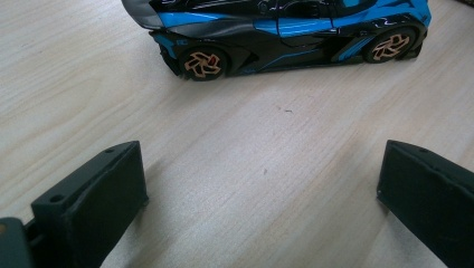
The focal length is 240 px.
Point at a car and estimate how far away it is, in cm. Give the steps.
Location: (285, 34)
Endpoints: (154, 40), (423, 40)
Size in pixels = 423 − 154 = 269 px
Actual size ≈ 12.6 cm
Distance = focal length × actual size ÷ size in pixels = 240 × 12.6 ÷ 269 = 11.2 cm
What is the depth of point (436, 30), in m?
0.138
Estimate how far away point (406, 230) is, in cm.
9.1
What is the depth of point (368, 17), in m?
0.109
